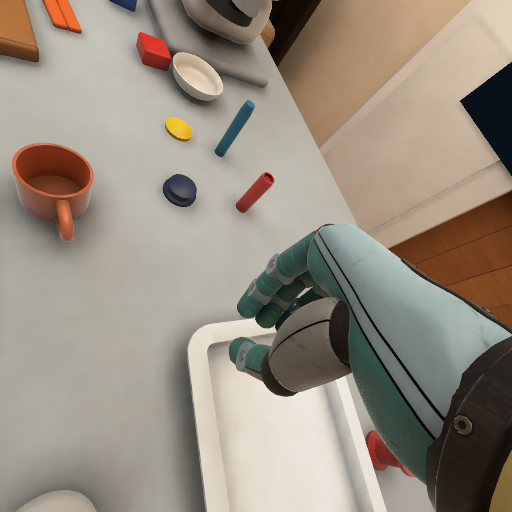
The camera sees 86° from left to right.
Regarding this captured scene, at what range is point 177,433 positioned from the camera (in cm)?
29.4

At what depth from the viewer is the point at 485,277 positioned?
1435 millimetres

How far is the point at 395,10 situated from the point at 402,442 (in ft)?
7.330

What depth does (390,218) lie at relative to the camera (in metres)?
1.629

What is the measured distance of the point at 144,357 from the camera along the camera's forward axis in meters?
0.306

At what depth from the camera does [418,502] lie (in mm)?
436

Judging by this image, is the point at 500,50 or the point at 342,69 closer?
the point at 500,50

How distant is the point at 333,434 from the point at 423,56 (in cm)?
179.3

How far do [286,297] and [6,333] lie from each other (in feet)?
0.862

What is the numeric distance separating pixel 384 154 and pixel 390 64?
55.3 centimetres

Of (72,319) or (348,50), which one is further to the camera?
(348,50)

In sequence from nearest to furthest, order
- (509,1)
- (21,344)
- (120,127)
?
1. (21,344)
2. (120,127)
3. (509,1)

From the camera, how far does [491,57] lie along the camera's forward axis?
3.941 ft

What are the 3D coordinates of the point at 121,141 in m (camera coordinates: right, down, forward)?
(-0.202, -0.172, 0.407)

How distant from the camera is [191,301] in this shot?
1.195 feet

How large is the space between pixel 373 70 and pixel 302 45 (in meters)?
0.682

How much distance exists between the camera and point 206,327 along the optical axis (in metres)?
0.324

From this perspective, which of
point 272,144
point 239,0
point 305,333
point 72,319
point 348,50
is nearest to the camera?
point 305,333

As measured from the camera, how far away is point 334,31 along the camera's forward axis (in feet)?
6.106

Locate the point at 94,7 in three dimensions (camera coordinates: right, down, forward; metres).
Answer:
(-0.293, -0.451, 0.493)

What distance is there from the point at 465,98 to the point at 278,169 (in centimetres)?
128.2

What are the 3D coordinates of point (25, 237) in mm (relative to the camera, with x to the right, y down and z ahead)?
(-247, -20, 291)

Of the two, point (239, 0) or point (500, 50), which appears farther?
point (500, 50)
